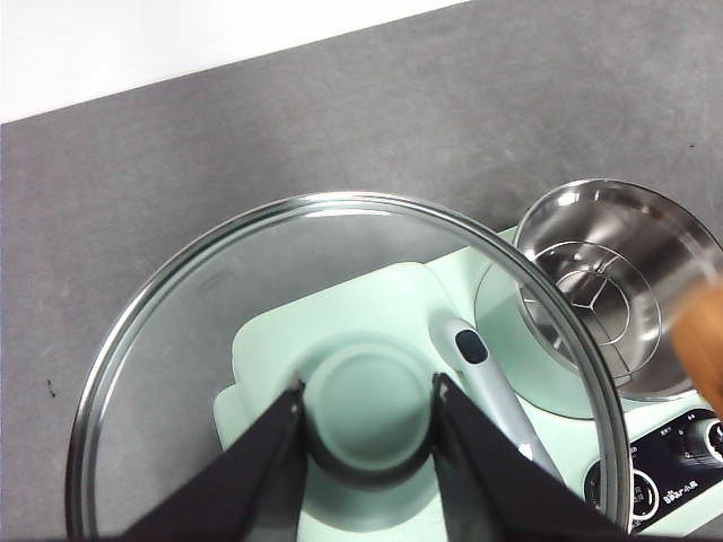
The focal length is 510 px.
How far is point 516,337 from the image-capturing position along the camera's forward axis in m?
0.343

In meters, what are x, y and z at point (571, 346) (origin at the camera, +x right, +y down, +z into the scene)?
(0.064, 0.024, 0.163)

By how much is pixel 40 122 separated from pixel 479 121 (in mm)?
452

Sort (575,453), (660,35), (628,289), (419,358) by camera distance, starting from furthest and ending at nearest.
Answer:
(660,35) > (628,289) > (575,453) > (419,358)

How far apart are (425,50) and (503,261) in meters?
0.496

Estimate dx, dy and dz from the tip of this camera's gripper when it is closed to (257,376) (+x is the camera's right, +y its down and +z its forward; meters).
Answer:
(-0.077, 0.041, 0.223)

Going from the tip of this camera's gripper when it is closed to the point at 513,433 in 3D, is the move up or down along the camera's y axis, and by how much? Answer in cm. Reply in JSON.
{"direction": "down", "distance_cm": 6.7}

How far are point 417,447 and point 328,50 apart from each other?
56.3 cm

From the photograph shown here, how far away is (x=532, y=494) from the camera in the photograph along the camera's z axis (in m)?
0.074

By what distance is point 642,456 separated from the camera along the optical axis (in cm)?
37.4

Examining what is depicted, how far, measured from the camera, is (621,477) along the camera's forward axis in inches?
5.82

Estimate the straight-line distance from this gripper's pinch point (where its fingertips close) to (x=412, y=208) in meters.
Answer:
0.077

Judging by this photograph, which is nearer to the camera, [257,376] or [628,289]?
[257,376]

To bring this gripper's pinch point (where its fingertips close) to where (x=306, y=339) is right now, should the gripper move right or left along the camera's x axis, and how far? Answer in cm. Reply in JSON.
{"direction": "left", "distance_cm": 4.5}

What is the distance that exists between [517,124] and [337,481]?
53.0 centimetres

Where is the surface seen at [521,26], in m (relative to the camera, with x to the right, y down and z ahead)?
(0.185, -0.300, 0.631)

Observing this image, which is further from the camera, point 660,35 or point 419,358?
point 660,35

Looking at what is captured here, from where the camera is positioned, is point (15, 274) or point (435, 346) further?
point (15, 274)

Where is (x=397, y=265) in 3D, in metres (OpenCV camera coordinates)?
(0.021, -0.004, 0.390)

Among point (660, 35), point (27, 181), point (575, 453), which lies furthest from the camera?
point (660, 35)

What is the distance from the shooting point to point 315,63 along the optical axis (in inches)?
22.75

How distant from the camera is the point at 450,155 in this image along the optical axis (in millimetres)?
543

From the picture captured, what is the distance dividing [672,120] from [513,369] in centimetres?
41.1

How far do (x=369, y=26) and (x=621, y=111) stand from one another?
1.009 ft

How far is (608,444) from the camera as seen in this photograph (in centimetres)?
15.1

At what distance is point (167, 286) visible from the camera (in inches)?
6.39

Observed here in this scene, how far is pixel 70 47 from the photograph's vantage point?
0.465 m
